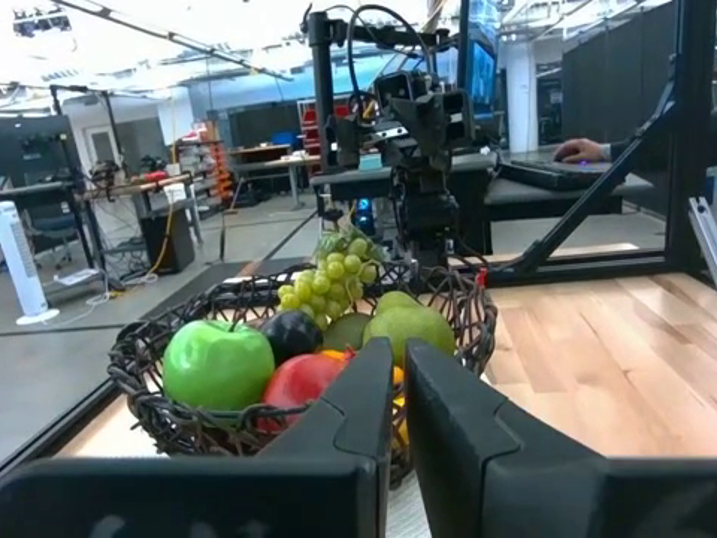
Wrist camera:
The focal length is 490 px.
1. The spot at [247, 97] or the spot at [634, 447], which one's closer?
the spot at [634, 447]
